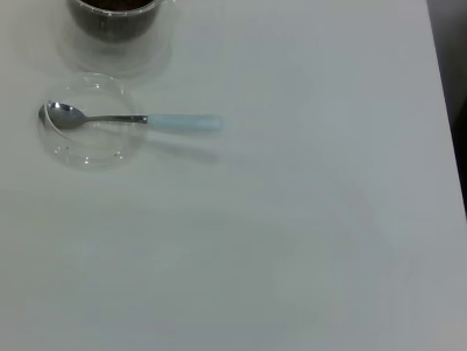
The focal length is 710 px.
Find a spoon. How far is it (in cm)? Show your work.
Position in the image: (62, 116)
Endpoints: (38, 113), (219, 129)
Span in pixels = sqrt((219 - 38)^2 + (129 - 113)^2) = 182 px
Actual span ≈ 14.7 cm
Distance from the camera = focal length * actual span / span in pixels = 710 * 14.7 / 182 = 57.3 cm
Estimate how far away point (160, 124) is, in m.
0.581
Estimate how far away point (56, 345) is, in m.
0.474
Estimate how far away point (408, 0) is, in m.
0.693
